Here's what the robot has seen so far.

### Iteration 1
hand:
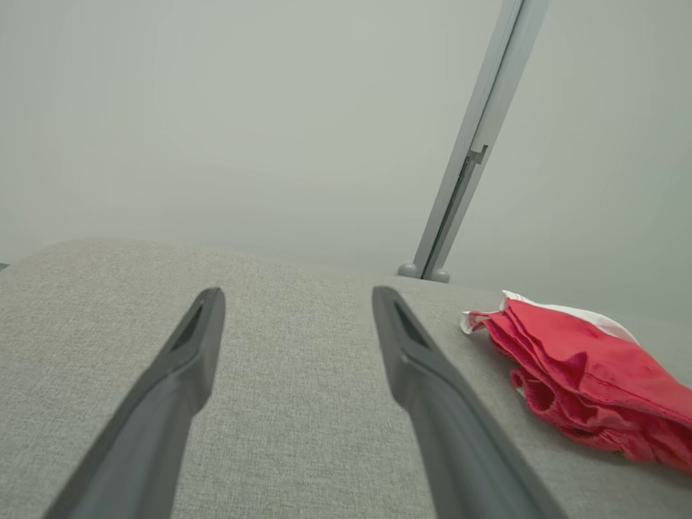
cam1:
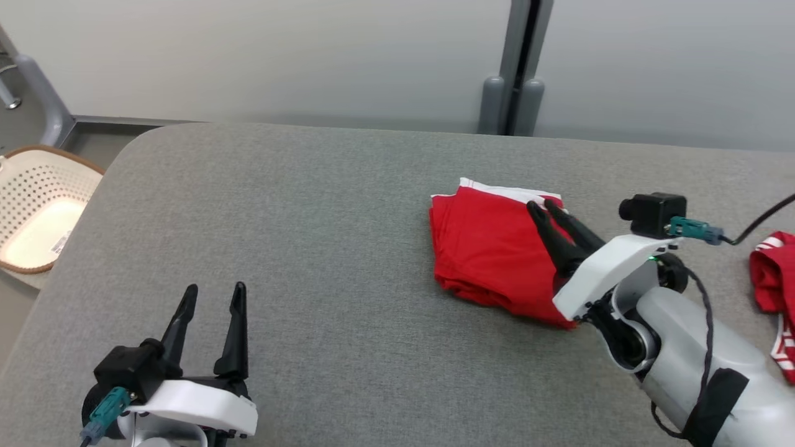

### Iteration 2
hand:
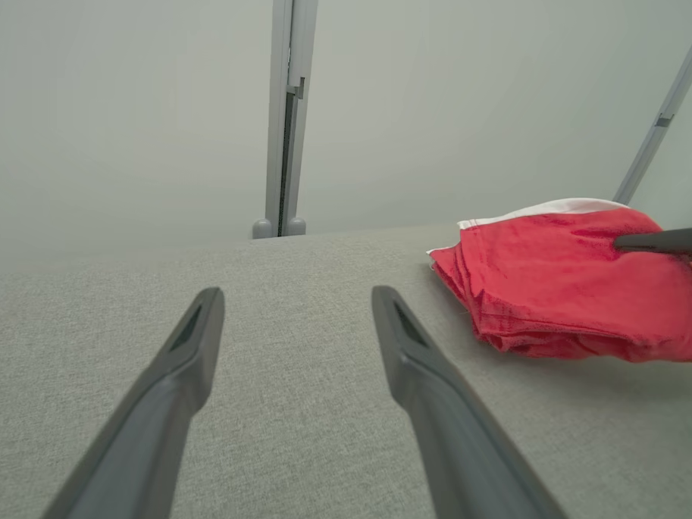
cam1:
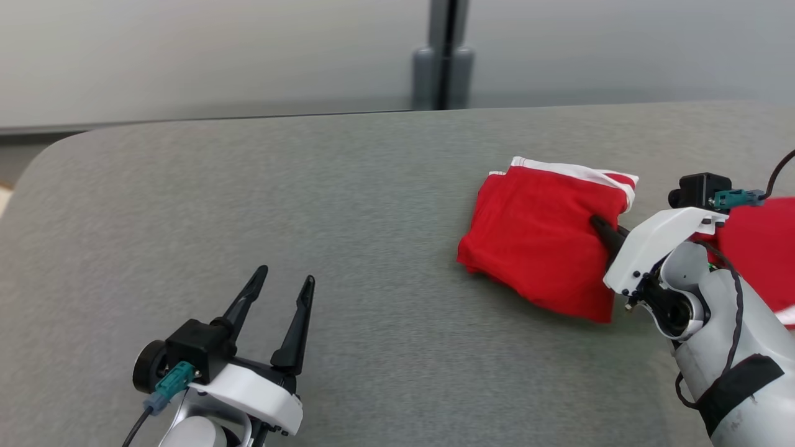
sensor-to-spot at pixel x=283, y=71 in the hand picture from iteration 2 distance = 24.5 inches
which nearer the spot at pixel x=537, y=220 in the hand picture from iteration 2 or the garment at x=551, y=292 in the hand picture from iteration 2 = The garment at x=551, y=292 in the hand picture from iteration 2
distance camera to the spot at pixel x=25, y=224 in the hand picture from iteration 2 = 22.1 inches
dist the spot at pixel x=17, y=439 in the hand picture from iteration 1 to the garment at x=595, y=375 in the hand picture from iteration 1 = 13.7 inches
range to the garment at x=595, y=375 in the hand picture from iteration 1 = 9.6 inches
